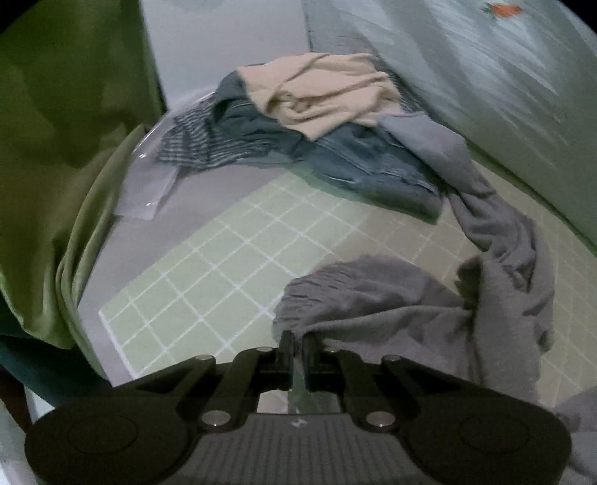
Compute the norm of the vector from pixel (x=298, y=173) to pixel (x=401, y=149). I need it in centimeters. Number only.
15.2
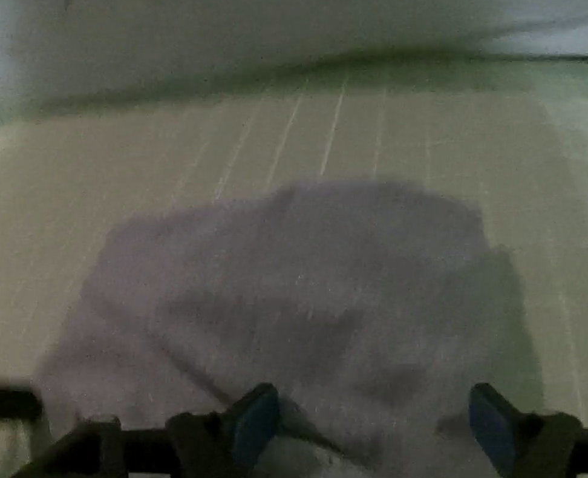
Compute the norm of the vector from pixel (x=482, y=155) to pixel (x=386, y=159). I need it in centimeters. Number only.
7.1
